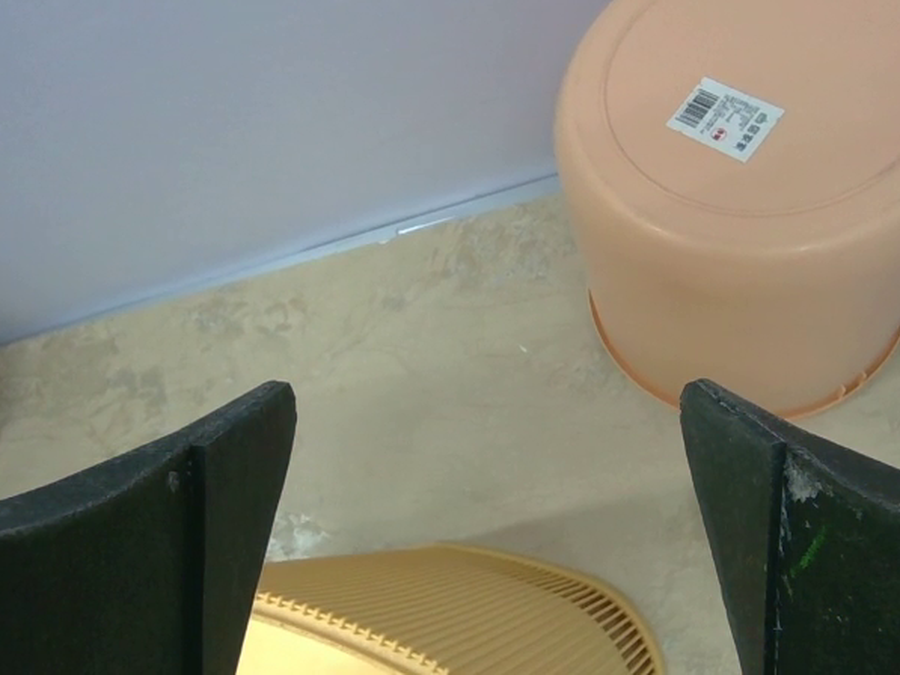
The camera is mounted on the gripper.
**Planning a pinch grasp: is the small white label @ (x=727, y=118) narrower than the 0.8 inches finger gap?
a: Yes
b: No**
b

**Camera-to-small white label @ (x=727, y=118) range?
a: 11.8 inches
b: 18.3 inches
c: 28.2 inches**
a

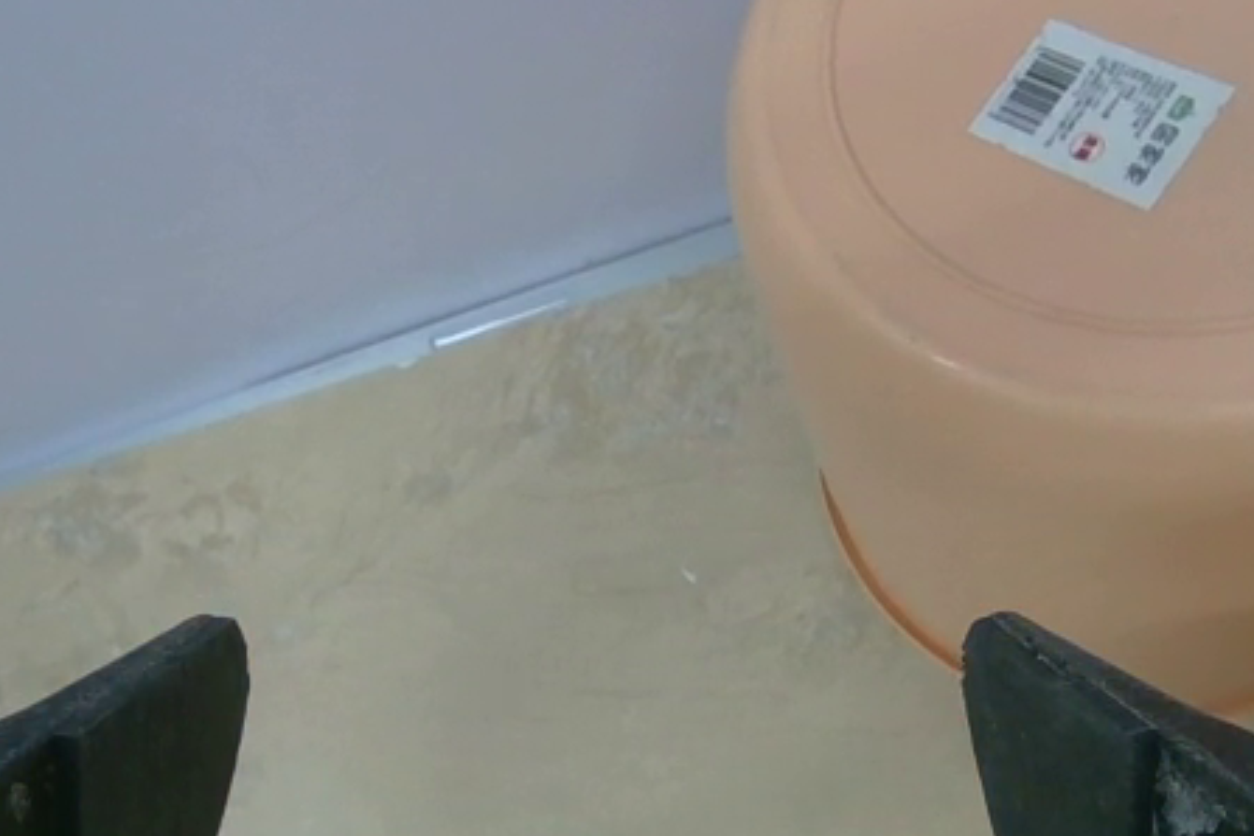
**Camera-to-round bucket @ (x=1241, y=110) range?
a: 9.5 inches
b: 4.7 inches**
a

